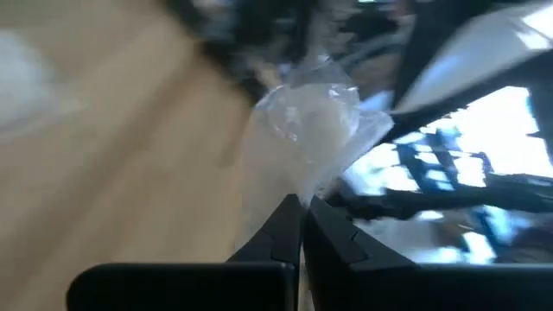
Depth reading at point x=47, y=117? 289 mm
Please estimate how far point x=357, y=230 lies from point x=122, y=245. 301 mm
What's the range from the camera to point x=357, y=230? 73 mm
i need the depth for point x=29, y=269 233 mm
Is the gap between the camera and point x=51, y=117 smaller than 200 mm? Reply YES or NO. NO
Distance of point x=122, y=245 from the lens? 297 mm
